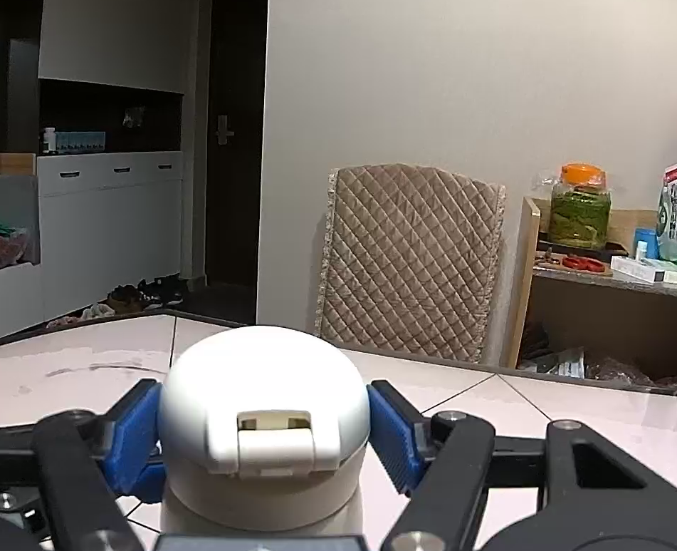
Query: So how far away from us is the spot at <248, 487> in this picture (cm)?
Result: 11.0cm or so.
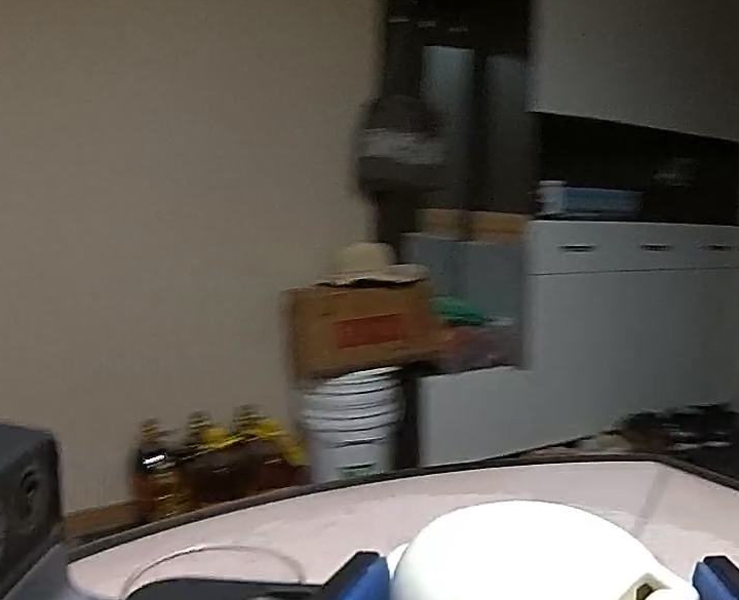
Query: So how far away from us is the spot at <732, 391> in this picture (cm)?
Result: 296.0cm or so.
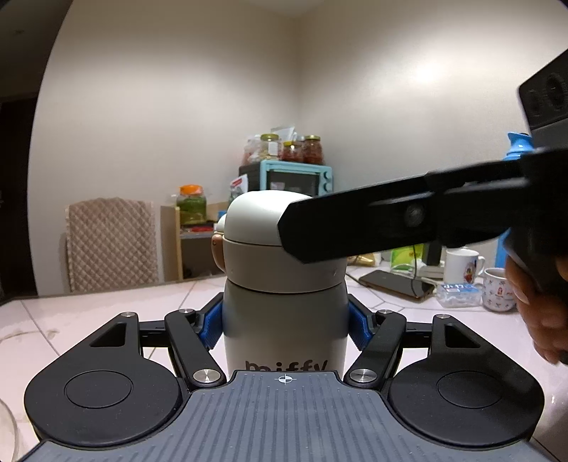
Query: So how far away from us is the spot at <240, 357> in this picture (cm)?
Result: 10.9cm or so.
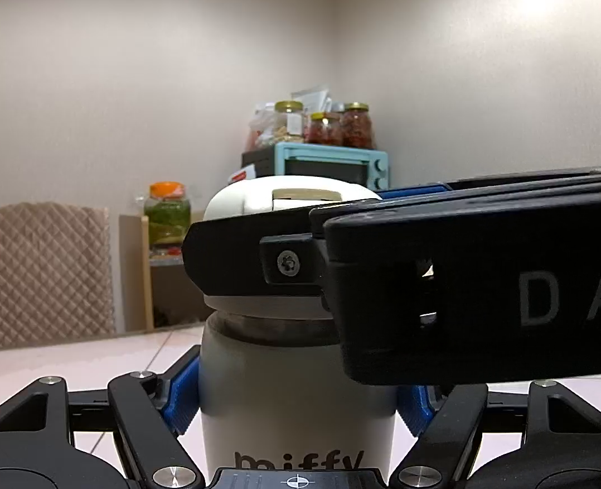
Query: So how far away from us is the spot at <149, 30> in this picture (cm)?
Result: 123.9cm or so.
